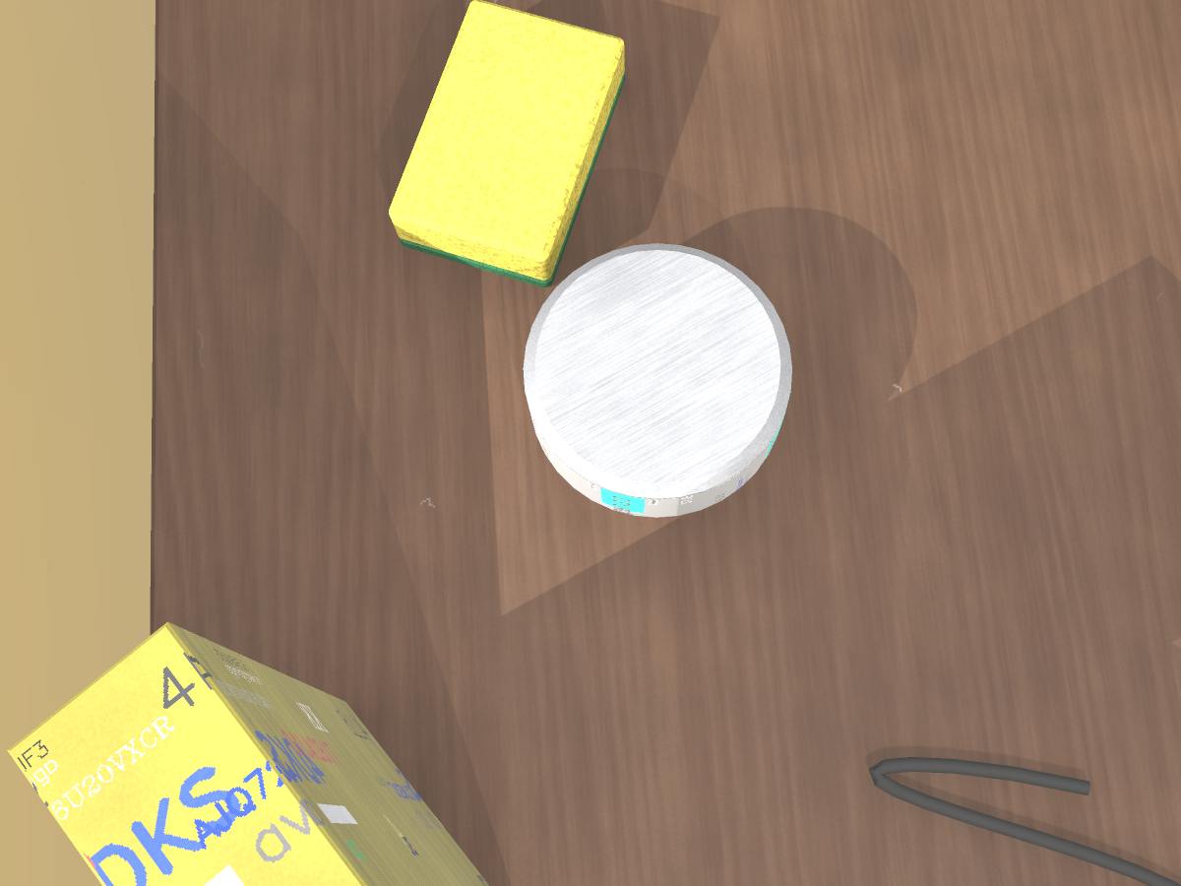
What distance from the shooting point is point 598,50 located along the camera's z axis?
0.484 m

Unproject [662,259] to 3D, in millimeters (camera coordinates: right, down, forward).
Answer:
(23, -59, 453)

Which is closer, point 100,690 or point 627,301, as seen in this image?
point 100,690

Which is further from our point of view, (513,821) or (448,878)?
(513,821)

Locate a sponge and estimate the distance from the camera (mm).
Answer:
(509, 143), 476 mm

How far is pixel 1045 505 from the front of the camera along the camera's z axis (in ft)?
1.521

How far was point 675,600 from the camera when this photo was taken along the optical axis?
0.459 metres

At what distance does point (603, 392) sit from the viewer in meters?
0.442

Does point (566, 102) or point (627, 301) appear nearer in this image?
point (627, 301)

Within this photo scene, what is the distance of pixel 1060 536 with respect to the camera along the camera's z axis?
0.461 m

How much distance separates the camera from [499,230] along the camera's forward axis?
467mm

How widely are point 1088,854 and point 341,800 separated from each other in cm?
24.3

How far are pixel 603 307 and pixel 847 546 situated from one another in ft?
0.366

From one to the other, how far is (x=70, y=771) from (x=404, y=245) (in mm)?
259

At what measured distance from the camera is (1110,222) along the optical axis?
1.604 feet

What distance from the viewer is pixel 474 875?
16.63 inches

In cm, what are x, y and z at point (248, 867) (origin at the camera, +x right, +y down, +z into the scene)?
(-6.5, 8.0, 26.9)

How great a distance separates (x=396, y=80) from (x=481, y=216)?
0.080 meters
